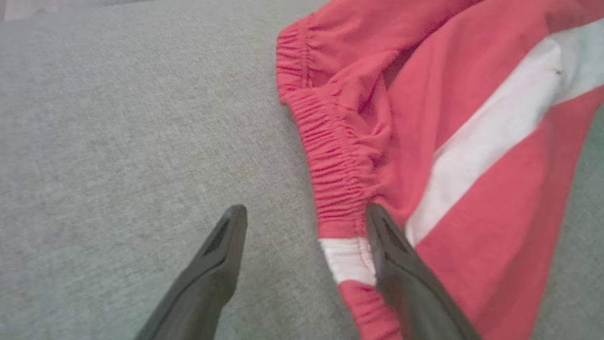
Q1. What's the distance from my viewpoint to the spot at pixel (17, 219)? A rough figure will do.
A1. 4in

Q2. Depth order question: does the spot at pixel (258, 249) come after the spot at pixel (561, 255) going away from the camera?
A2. No

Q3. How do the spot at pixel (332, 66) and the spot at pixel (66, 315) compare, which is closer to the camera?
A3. The spot at pixel (66, 315)

